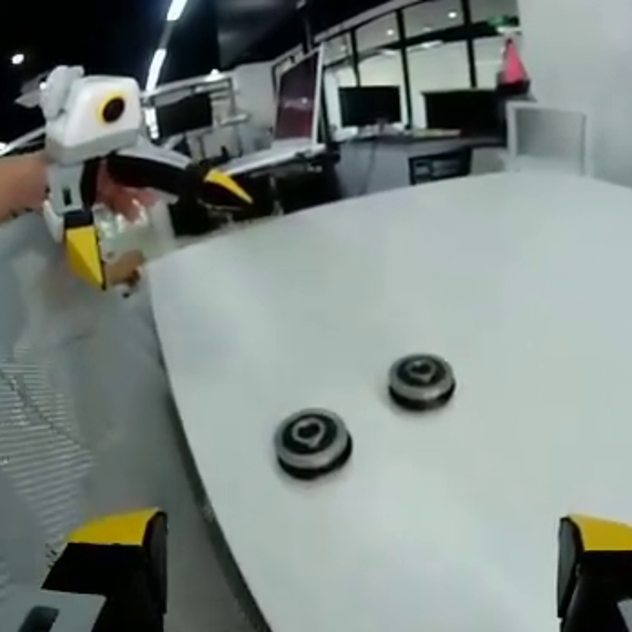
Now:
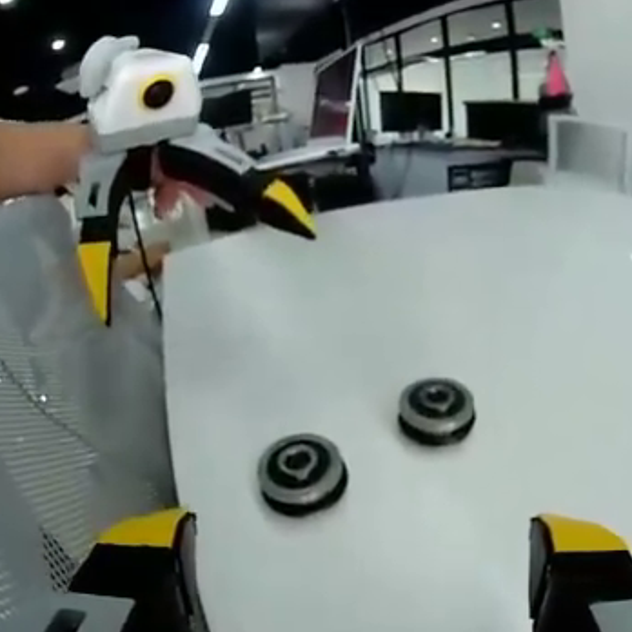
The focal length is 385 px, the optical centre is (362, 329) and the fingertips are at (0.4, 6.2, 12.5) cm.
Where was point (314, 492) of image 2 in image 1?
[325, 457]
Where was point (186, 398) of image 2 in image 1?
[189, 387]
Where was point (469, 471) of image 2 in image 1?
[456, 435]
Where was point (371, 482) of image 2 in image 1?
[371, 445]
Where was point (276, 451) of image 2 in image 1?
[290, 424]
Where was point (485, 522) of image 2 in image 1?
[477, 481]
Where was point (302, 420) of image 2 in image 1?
[304, 395]
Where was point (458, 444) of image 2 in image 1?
[442, 408]
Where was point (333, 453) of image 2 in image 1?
[338, 423]
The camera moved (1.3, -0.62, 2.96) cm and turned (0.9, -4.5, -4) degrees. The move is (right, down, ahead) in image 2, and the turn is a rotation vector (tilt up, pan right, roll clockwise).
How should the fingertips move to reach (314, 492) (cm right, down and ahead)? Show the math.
Match in image 1: (325, 457)
Lens distortion: too large to triangulate
Estimated depth ≈ 16.2 cm
Right of the camera ≈ -2.1 cm
Down from the camera ≈ 7.4 cm
Offset = (right, down, depth) - fingertips = (-2.1, 7.4, 16.2) - (0.4, 6.2, 12.5) = (-2.5, 1.2, 3.7) cm
Between the fingers? no
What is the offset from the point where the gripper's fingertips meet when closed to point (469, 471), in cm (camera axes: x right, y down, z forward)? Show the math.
Match in image 1: (456, 435)
Lens distortion: too large to triangulate
Estimated depth ≈ 18.4 cm
Right of the camera ≈ 5.5 cm
Down from the camera ≈ 7.3 cm
Offset = (right, down, depth) - fingertips = (5.5, 7.3, 18.4) - (0.4, 6.2, 12.5) = (5.1, 1.1, 5.9) cm
Between the fingers? no
